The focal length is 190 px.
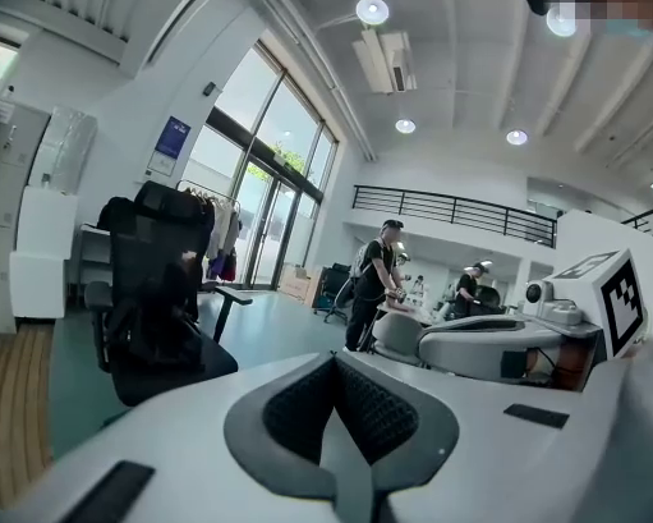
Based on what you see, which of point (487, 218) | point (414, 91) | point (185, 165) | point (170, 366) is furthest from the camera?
point (487, 218)

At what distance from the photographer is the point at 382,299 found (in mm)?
2001

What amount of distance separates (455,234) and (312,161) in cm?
430.7

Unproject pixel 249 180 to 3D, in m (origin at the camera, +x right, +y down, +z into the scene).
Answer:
(-1.373, -1.435, 3.168)

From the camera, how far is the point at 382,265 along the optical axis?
1918mm

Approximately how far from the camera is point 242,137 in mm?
2702

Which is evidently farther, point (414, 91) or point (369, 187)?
point (369, 187)

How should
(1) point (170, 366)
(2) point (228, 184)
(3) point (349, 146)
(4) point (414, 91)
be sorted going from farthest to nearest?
(3) point (349, 146) > (4) point (414, 91) > (2) point (228, 184) > (1) point (170, 366)

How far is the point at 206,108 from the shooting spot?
184.2cm

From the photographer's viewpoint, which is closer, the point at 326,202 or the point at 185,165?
the point at 185,165

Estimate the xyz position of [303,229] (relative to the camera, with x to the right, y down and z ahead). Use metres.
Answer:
(-0.587, -0.817, 4.847)

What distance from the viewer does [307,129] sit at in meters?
4.09

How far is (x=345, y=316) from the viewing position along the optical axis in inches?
141.48

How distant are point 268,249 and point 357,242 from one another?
4.11 metres

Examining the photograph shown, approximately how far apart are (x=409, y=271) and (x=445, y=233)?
2.34 meters

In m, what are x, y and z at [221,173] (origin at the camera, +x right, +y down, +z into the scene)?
(-1.671, -1.397, 2.699)

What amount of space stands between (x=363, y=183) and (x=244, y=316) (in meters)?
5.36

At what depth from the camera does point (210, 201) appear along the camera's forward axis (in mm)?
2203

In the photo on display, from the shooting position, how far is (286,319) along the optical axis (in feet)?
9.35

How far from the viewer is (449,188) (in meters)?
4.81

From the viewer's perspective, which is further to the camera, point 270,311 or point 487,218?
point 487,218

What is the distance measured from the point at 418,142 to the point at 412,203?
2.17 meters

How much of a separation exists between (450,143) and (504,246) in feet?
11.42
